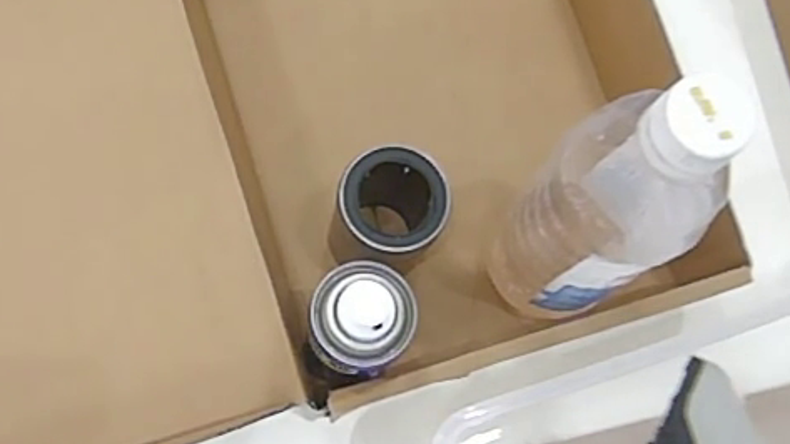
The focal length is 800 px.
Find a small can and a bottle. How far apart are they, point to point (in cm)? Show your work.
Small can: at (359, 326), depth ≈ 31.9 cm
Bottle: at (633, 184), depth ≈ 27.7 cm
Difference in the image plane ≈ 10.5 cm
Depth difference = 31.9 - 27.7 = 4.2 cm
Total distance = √(difference in the image plane² + depth difference²) = √(10.5² + 4.2²) = 11.3 cm
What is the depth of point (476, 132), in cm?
43.9
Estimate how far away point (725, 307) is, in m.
0.430
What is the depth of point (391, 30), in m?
0.445
